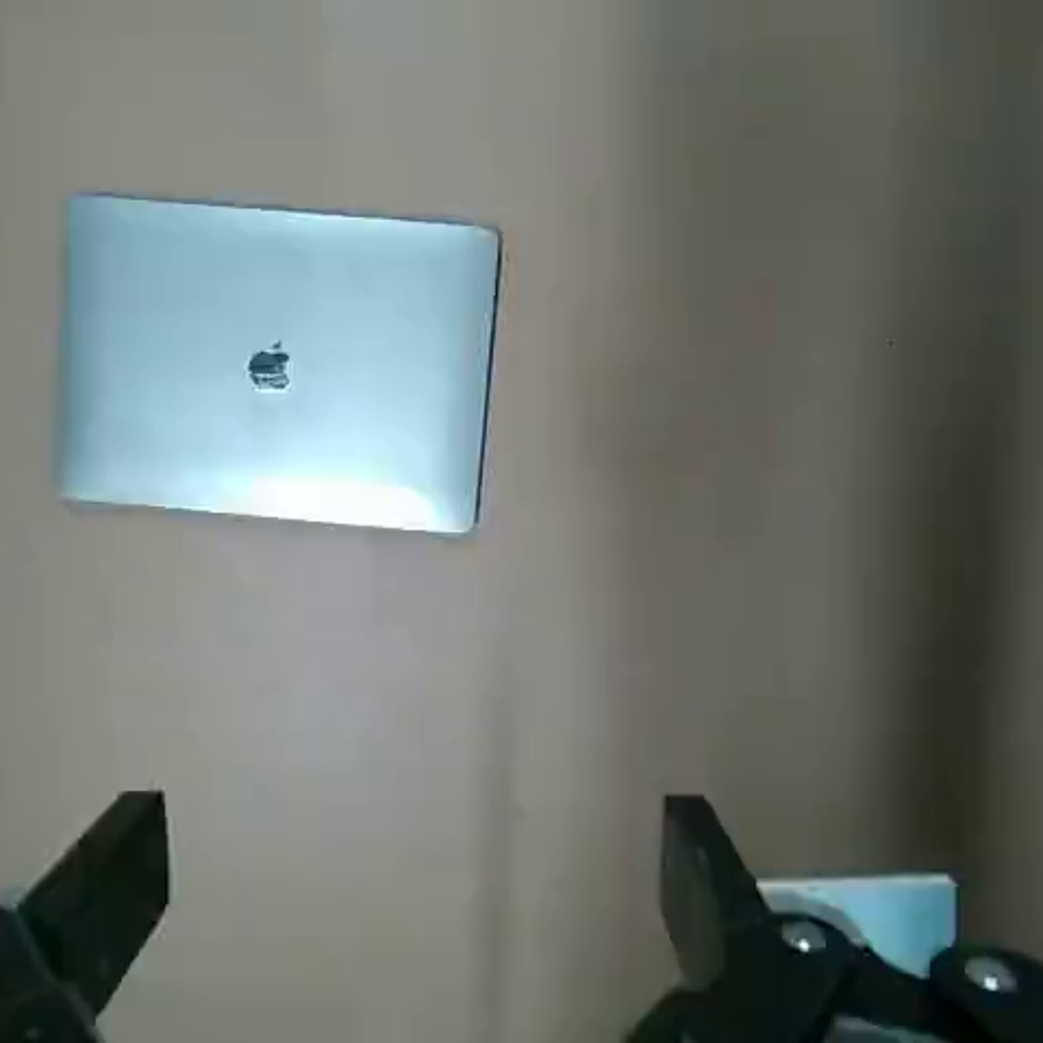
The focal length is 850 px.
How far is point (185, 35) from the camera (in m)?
0.574
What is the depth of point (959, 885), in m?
0.631
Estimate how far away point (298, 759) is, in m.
0.631
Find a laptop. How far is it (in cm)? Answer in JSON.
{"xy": [270, 363], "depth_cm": 59.5}
